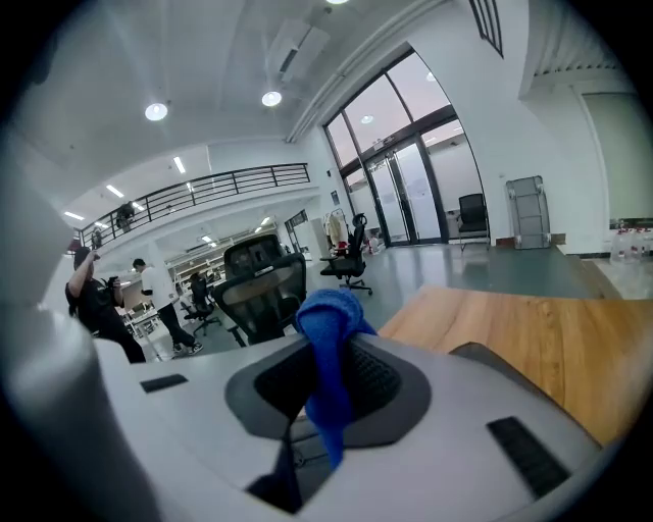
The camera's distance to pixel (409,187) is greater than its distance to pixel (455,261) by 108 cm.
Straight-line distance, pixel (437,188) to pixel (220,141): 622 cm.
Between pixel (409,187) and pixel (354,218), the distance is 242 cm.
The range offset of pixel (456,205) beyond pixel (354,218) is 67 cm.
